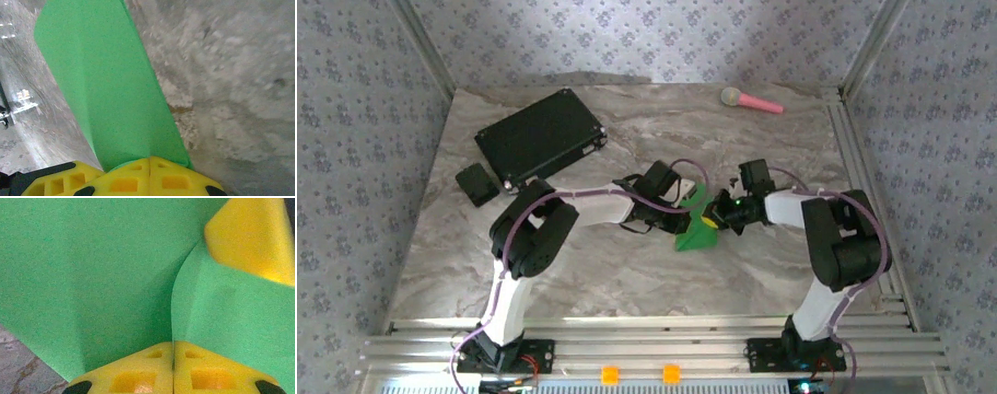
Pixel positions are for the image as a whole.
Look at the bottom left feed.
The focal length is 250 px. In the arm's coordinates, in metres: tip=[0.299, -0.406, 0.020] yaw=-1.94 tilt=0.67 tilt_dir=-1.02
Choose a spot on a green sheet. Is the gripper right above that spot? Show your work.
Green sheet: at (76, 217)
Where the gripper would land: (171, 356)
Offset right in the picture ≈ -0.034 m
Offset up in the picture ≈ 0.048 m
Picture right, in the arm's axes = (cos(yaw), sin(yaw)) = (cos(-1.94), sin(-1.94)) = (-0.361, -0.933)
Picture up, in the arm's axes = (-sin(yaw), cos(yaw)) = (0.933, -0.361)
Move = offset right × picture right + offset up × picture up = -0.034 × (-0.361, -0.933) + 0.048 × (0.933, -0.361) = (0.057, 0.014) m
Goal = tip + move = (0.299, -0.406) + (0.057, 0.014) = (0.356, -0.392) m
Distance to move = √(0.057² + 0.014²) = 0.059 m
Lined up (within 0.02 m)? 0.059 ≥ 0.02, so no
